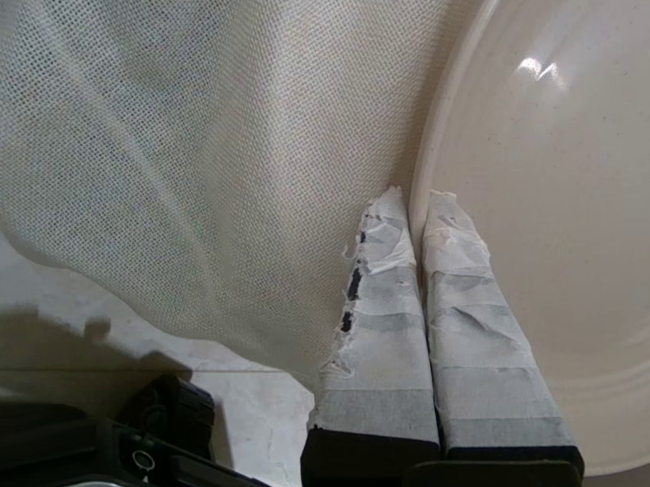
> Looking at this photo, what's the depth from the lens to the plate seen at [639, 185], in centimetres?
It's roughly 16.9cm from the lens.
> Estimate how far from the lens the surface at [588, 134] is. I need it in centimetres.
Roughly 15.6cm from the viewpoint.
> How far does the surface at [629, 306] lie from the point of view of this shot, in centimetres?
18.8cm from the camera.
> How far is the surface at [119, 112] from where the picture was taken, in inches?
Estimated at 4.5in.
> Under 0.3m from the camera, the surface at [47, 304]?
No.
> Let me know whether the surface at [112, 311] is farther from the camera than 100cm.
No.
